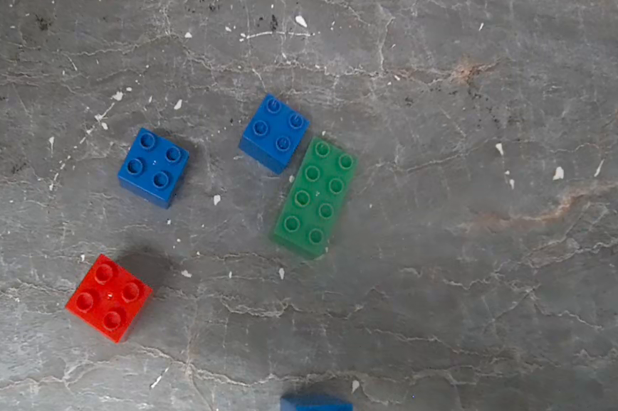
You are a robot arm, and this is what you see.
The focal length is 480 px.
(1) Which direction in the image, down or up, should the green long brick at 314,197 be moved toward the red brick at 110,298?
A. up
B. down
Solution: B
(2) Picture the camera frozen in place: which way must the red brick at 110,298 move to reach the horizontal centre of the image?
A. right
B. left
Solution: A
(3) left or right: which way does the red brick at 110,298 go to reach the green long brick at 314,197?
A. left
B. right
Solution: B
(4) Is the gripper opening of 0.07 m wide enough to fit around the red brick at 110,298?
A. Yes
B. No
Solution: A
